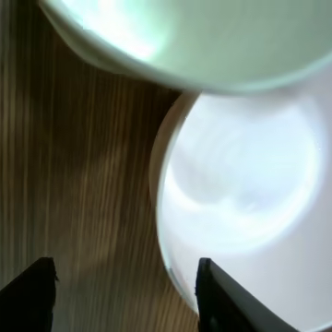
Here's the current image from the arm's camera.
Euclidean distance to the pale pink bowl at pixel [265, 175] from fingertips: 9.5cm
